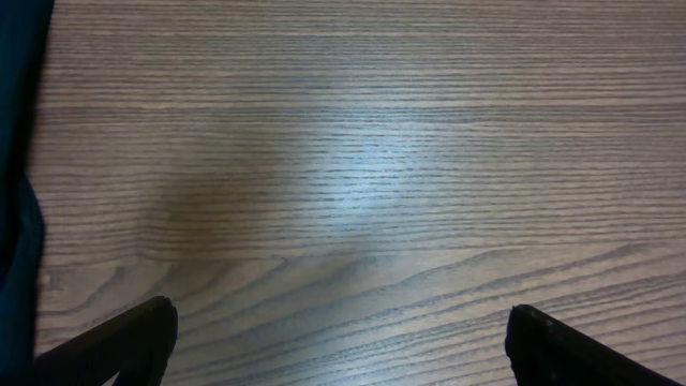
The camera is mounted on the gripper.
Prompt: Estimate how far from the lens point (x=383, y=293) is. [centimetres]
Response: 21.7 centimetres.

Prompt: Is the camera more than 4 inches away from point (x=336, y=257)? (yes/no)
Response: Yes.

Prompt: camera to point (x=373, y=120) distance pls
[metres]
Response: 0.213 metres, roughly.

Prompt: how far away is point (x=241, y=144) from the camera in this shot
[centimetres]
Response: Approximately 20.5 centimetres.

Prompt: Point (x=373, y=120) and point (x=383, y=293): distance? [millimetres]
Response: It's about 107 millimetres.

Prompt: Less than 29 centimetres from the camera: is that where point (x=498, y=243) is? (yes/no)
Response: Yes.

